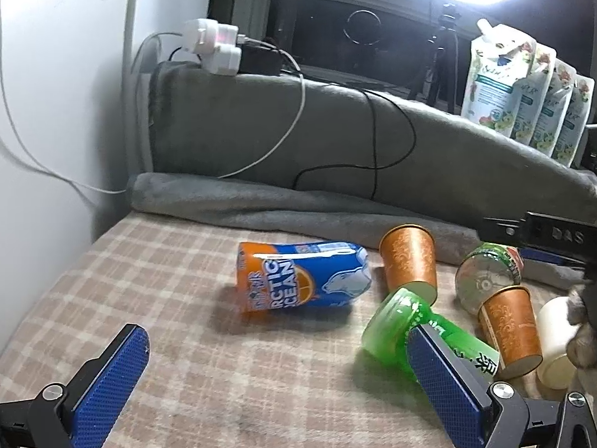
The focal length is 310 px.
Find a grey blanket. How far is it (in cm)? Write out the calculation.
Pixel: (227, 203)
Edges: (301, 233), (308, 191)
Size in pixels = √((308 − 301)² + (233 − 191)²) = 43 px
Physical size ≈ 5.8 cm
Depth = focal length × physical size / size in pixels = 310 × 5.8 / 43 = 41.8 cm
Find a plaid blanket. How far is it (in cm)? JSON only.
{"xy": [247, 421], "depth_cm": 19.4}
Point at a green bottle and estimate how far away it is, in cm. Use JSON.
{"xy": [402, 311], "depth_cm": 22.9}
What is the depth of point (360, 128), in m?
0.377
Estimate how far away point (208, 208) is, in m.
0.400
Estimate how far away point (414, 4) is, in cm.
80.0
